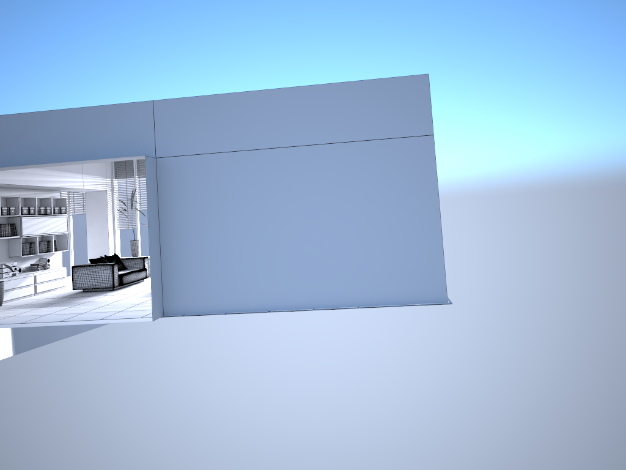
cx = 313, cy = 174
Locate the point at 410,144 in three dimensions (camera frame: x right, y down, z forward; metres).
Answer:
(1.31, -0.41, 7.25)

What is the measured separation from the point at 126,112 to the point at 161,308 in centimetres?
282

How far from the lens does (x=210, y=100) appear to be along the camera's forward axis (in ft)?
25.1

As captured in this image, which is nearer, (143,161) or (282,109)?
(282,109)

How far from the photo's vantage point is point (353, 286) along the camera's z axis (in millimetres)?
7235

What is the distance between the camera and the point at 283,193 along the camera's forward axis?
7.43 metres

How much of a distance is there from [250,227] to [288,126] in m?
1.49

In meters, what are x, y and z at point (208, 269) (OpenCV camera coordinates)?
(-1.46, 1.31, 7.50)

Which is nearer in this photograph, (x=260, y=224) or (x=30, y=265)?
(x=260, y=224)

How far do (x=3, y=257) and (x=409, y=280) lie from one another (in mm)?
8419

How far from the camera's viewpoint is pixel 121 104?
7805 mm

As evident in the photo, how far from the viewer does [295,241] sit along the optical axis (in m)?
7.37

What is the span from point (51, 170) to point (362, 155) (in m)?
7.73

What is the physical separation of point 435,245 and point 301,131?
2374 millimetres

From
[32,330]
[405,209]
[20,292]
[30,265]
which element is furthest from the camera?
[32,330]

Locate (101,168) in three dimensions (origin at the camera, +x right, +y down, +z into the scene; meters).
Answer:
(-5.43, -0.16, 13.85)

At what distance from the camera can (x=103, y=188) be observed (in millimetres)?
13834

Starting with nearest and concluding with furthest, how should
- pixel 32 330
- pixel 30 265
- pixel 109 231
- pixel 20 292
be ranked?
pixel 20 292 → pixel 30 265 → pixel 109 231 → pixel 32 330

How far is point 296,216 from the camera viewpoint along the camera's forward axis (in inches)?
291

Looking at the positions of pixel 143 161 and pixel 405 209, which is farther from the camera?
pixel 143 161

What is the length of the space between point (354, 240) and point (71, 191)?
33.4 ft

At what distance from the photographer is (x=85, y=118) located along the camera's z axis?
786 cm

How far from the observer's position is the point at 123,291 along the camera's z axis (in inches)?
415
